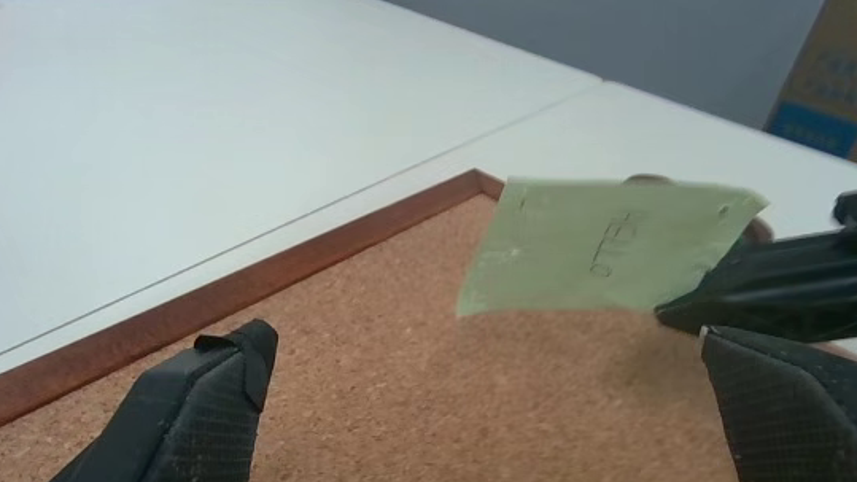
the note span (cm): 7.4
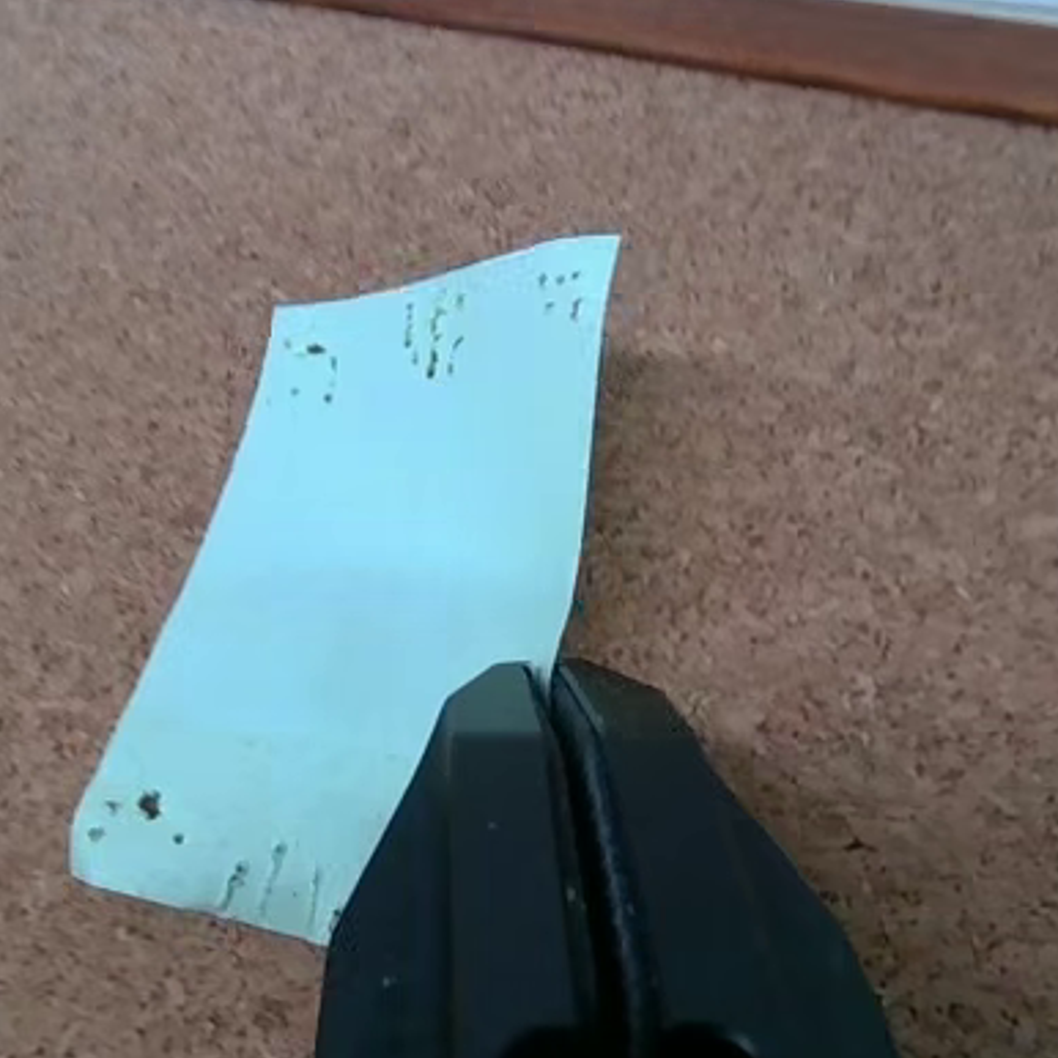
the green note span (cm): 8.0
